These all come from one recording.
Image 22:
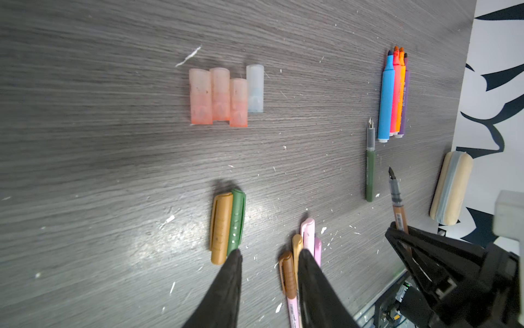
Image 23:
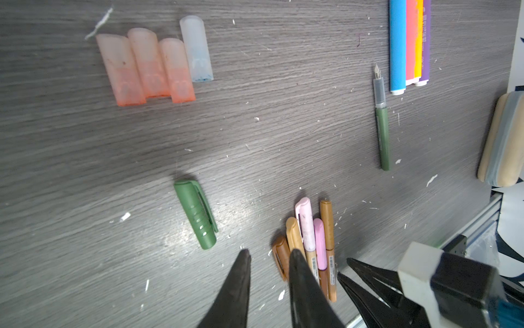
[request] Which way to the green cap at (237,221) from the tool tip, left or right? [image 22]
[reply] left
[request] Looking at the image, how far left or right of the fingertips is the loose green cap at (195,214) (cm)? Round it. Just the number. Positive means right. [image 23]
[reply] -5
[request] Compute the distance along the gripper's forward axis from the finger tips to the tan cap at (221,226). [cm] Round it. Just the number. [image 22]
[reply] 5
